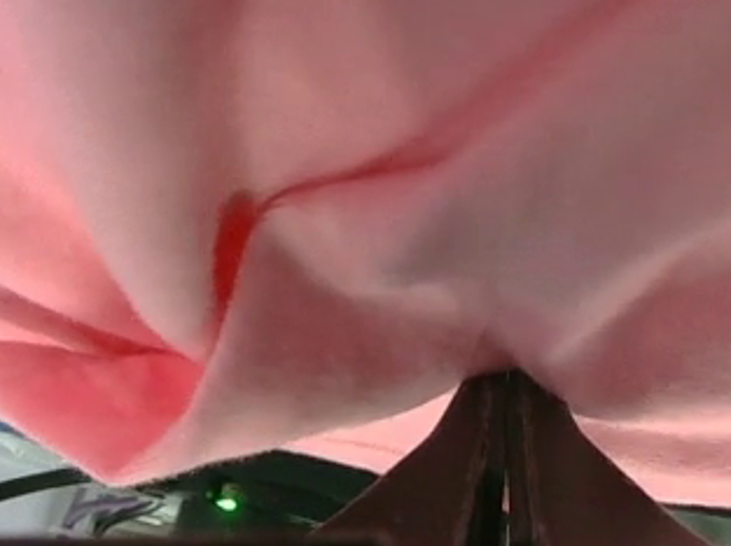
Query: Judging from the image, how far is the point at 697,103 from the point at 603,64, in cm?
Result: 1.0 cm
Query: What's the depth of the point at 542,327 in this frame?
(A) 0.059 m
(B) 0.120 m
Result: (B) 0.120 m
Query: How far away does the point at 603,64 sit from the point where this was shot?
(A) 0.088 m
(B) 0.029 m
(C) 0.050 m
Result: (A) 0.088 m
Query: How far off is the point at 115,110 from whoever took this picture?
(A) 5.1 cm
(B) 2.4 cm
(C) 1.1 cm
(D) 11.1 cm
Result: (D) 11.1 cm
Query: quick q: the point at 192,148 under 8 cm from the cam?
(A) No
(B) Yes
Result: (A) No
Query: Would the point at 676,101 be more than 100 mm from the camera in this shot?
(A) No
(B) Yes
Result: (A) No
